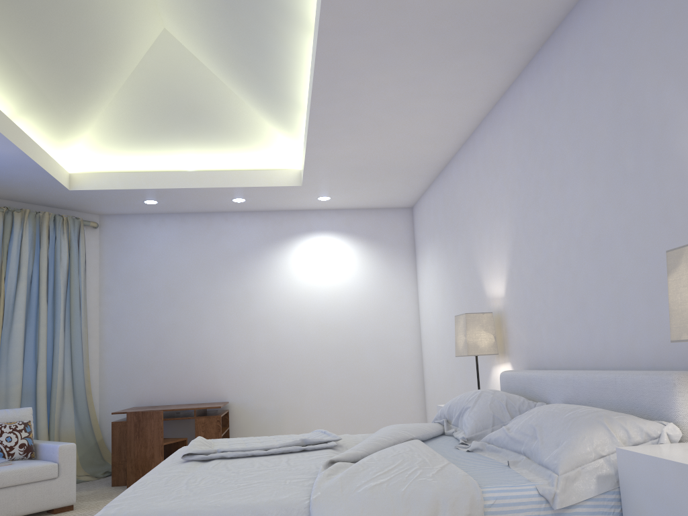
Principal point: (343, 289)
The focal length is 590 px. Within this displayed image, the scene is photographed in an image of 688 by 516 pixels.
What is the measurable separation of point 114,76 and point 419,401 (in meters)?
4.00

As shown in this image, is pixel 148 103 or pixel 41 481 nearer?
pixel 41 481

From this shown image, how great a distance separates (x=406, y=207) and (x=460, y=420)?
3510 mm

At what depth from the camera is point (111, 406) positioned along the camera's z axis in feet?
18.7

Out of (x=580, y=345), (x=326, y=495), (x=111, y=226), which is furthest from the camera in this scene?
(x=111, y=226)

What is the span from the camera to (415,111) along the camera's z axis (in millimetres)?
3866

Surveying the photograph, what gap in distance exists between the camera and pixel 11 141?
400 cm

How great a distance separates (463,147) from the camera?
450 centimetres

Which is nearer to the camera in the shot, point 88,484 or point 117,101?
point 117,101

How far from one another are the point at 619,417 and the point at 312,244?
4.40 m

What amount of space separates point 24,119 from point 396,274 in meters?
3.56

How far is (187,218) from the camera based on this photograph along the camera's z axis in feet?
19.7

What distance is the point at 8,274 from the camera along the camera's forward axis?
16.9 feet

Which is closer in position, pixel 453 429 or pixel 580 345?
pixel 580 345

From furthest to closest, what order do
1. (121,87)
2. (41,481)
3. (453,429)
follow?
(121,87), (41,481), (453,429)

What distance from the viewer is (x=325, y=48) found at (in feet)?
9.98

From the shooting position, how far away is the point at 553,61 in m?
3.01

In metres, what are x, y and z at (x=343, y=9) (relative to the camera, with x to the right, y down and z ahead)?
(0.00, -1.28, 2.72)

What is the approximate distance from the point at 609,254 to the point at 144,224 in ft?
15.3

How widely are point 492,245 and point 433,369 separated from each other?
6.47 feet

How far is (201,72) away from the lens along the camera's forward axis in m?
4.64

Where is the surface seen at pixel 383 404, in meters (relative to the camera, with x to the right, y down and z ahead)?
(0.40, 1.15, 5.96)

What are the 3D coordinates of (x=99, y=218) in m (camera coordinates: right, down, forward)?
(-2.44, -0.71, 5.92)
